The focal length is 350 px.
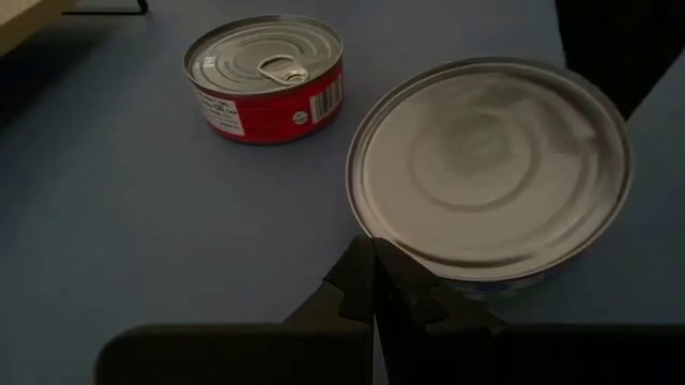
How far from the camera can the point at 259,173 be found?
180 mm

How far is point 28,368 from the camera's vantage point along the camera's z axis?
122 mm

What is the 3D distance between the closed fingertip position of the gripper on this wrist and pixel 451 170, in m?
0.042

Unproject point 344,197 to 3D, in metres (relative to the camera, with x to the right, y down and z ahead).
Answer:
(0.000, 0.001, 0.168)

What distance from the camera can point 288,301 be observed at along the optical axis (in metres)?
0.136

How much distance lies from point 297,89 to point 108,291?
0.399ft

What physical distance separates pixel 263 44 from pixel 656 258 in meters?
0.222

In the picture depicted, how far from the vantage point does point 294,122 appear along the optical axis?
0.607 feet

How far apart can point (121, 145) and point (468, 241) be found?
0.638 feet

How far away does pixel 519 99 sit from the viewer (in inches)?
4.82

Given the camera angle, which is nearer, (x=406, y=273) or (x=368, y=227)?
(x=406, y=273)

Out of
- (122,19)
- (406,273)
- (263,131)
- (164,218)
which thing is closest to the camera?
(406,273)

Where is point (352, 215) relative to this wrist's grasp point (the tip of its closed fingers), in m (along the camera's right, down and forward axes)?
(-0.006, -0.010, 0.052)

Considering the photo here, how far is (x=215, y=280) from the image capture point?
14.2cm

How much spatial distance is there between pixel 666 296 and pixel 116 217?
0.778 ft

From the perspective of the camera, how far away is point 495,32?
0.892 ft

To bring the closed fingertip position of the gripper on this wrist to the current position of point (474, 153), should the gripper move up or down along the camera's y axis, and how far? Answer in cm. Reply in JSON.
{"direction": "up", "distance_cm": 3.4}

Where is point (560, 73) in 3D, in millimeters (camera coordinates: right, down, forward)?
(71, -40, 114)

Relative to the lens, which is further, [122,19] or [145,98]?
[122,19]

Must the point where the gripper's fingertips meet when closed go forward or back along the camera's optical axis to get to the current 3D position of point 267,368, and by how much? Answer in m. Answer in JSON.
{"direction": "back", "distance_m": 0.073}

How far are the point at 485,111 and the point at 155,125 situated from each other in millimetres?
186

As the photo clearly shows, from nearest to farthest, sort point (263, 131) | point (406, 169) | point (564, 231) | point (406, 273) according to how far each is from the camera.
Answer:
point (406, 273), point (564, 231), point (406, 169), point (263, 131)

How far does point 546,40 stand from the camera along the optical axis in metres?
0.261

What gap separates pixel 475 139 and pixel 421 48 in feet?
0.527

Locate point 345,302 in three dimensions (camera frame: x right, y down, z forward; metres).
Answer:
(0.000, 0.020, 0.065)

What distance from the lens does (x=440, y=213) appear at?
0.382 feet

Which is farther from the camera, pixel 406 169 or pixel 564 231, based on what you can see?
pixel 406 169
